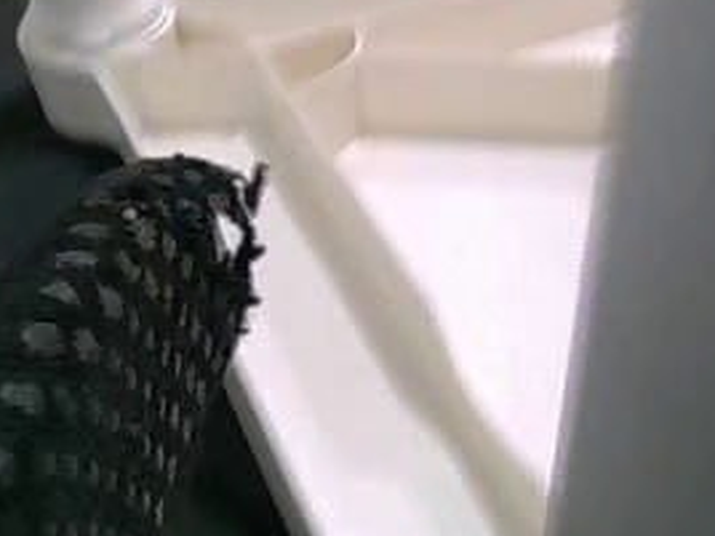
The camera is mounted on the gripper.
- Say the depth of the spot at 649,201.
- approximately 58 mm
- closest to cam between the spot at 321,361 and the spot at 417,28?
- the spot at 321,361
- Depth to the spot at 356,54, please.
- approximately 369 mm
